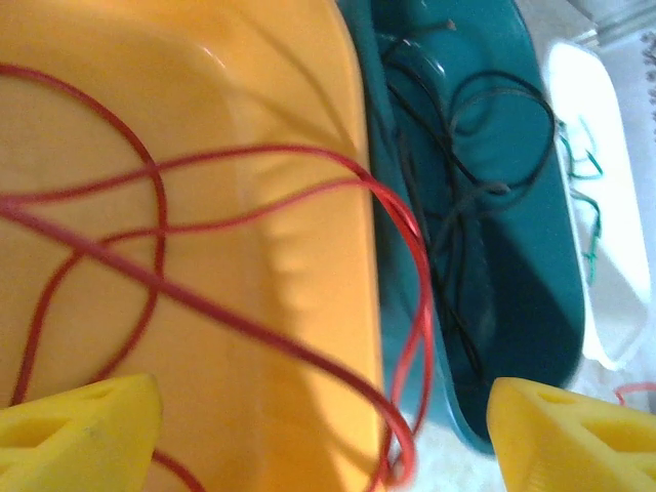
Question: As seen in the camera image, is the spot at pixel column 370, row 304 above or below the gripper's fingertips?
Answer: above

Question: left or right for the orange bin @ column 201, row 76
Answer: left

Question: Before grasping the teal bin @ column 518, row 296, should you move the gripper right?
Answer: yes

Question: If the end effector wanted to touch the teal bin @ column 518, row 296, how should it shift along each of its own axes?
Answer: 13.9 cm to the right; 8.4 cm down; 17.5 cm forward

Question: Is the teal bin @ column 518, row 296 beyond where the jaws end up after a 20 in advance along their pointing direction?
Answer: no

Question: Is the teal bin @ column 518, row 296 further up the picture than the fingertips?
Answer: yes

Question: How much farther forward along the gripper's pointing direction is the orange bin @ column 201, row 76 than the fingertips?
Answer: 12.1 cm

